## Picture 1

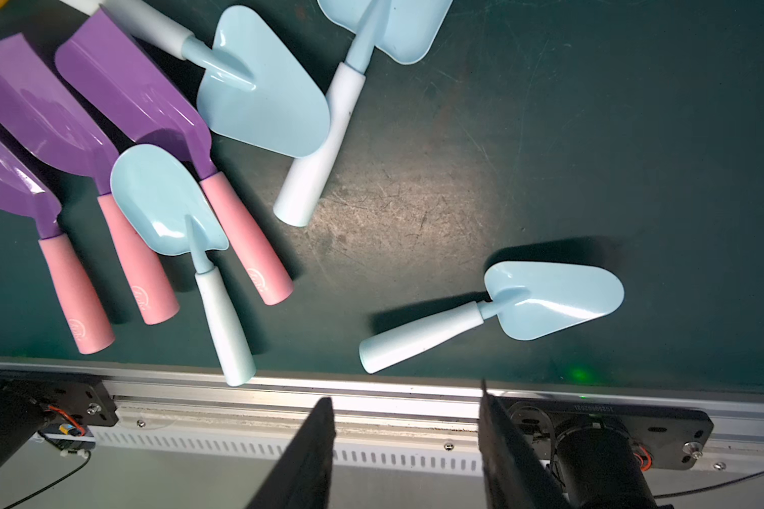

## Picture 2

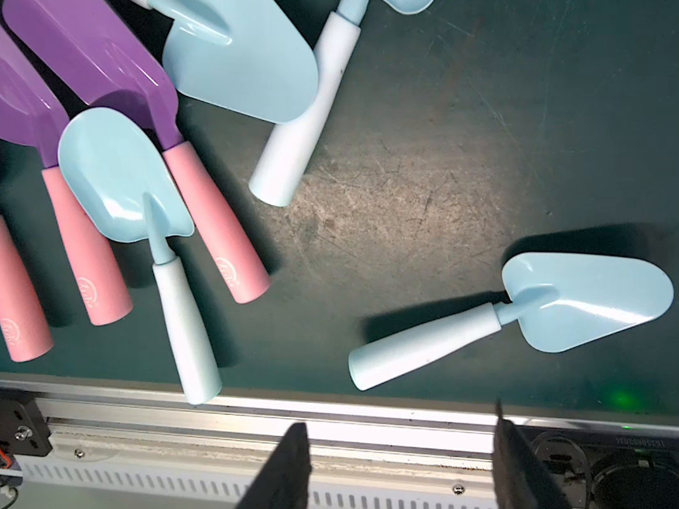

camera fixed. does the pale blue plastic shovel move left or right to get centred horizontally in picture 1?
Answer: right
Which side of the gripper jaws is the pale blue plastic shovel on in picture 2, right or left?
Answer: left
